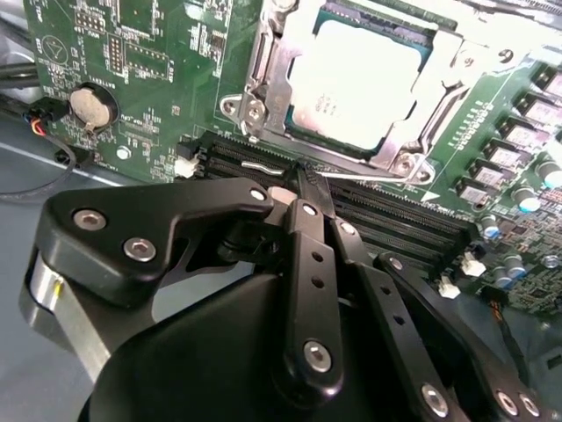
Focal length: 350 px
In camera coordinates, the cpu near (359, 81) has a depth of 13.3 cm.
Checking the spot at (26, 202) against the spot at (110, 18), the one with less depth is the spot at (110, 18).
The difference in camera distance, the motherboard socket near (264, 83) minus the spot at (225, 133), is -2.4 cm.
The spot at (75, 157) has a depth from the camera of 18.1 cm.
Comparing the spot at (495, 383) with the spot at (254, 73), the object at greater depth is the spot at (254, 73).
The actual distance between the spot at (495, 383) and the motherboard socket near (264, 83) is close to 12.7 cm.
